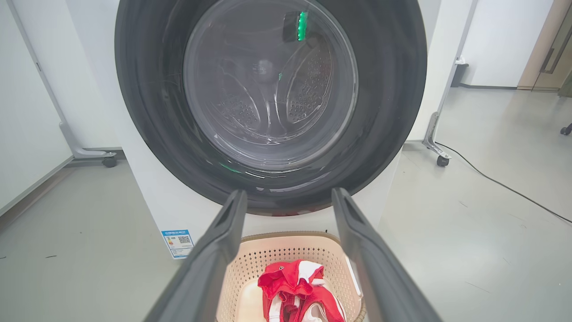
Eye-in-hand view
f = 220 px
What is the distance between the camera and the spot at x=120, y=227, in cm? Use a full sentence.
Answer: The estimated depth of the spot at x=120, y=227 from the camera is 68 cm.
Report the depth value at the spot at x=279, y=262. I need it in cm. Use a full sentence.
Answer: The estimated depth of the spot at x=279, y=262 from the camera is 48 cm.
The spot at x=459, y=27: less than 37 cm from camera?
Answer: no
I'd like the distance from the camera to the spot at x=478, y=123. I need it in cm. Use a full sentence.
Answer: Along the camera's viewing axis, the spot at x=478, y=123 is 159 cm out.
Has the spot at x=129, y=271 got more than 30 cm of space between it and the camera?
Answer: yes
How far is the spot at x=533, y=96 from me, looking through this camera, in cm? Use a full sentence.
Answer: The spot at x=533, y=96 sits 241 cm from the camera.
